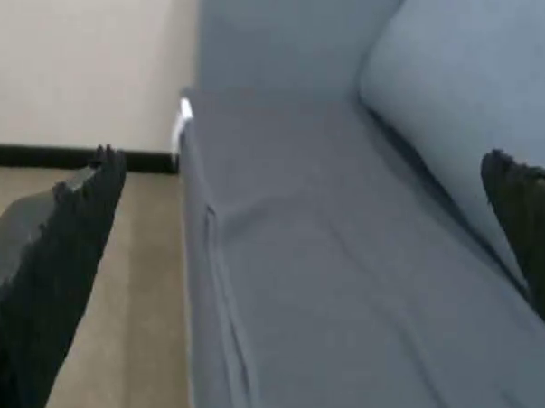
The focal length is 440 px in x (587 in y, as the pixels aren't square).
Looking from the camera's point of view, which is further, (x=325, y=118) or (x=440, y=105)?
(x=325, y=118)

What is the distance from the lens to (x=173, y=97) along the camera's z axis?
1.177 m

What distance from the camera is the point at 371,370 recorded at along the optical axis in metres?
0.440

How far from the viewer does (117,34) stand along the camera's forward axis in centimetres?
107.9

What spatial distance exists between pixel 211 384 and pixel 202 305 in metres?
0.086

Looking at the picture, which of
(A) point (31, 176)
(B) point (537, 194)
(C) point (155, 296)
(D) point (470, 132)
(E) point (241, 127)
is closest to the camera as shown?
(B) point (537, 194)

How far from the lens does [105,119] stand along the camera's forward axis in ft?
3.798

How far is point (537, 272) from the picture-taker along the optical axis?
0.338ft

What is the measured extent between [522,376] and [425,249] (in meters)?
0.175

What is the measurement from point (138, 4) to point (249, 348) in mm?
843

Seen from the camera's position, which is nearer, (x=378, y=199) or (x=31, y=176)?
(x=378, y=199)

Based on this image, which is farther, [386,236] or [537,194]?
[386,236]

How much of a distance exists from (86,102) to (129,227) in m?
0.278

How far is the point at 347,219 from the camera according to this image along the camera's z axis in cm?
63.1

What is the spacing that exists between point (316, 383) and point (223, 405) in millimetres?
87

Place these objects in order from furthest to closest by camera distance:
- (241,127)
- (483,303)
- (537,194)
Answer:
1. (241,127)
2. (483,303)
3. (537,194)

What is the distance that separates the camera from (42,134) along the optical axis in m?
1.135

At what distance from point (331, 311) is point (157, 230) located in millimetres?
694

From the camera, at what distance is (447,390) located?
44.1 cm

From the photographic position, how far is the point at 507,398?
1.471 ft

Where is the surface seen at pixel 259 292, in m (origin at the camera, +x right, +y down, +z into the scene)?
(-0.013, 0.073, 0.490)

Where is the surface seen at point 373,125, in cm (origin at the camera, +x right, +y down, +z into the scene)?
(21.6, -12.6, 92.7)

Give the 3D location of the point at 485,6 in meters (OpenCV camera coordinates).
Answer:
(0.359, -0.249, 0.723)
